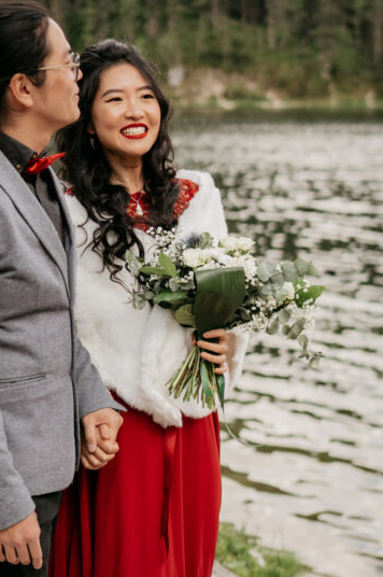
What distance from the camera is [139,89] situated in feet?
11.0

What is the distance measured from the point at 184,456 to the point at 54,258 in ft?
3.11

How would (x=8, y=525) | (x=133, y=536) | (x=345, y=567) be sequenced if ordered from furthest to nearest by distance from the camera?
(x=345, y=567) > (x=133, y=536) > (x=8, y=525)

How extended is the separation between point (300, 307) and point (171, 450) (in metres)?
0.65

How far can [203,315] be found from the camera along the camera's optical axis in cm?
307

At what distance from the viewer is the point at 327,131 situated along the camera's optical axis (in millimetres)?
59063

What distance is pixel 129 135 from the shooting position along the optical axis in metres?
3.30

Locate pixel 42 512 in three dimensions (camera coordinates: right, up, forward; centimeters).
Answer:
(-43, -64, 270)

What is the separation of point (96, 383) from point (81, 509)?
0.46 meters

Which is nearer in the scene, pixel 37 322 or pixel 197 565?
pixel 37 322

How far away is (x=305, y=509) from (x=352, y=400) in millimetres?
3394

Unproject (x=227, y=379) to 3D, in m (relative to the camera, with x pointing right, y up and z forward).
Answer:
(0.13, -0.32, 3.33)

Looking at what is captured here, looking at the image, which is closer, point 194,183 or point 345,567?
point 194,183

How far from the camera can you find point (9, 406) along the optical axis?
2.60 metres

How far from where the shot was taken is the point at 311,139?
53.2m

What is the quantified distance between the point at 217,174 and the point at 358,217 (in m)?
9.57

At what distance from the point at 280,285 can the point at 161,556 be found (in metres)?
0.97

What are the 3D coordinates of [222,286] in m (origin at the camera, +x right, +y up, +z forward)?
(0.10, 0.01, 2.98)

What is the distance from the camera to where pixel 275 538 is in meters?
7.77

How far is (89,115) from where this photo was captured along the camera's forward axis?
3.38m

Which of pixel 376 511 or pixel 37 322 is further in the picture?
pixel 376 511

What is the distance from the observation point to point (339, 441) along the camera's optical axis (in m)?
10.2

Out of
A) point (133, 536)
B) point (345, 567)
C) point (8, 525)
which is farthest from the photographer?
point (345, 567)
